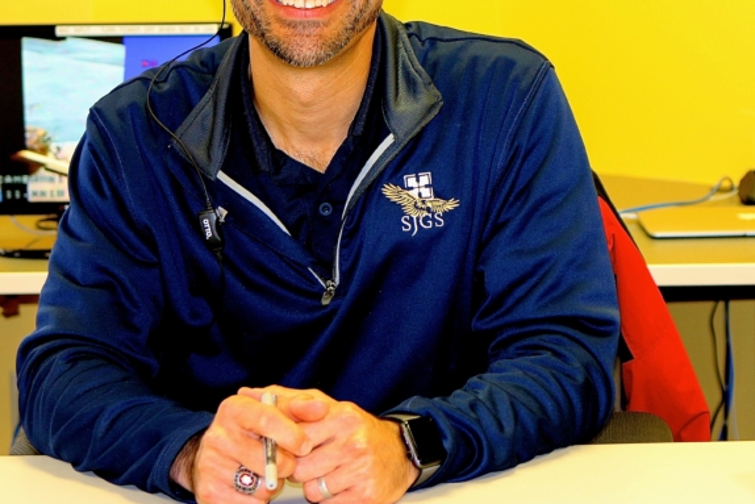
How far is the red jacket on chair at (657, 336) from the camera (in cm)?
153.0
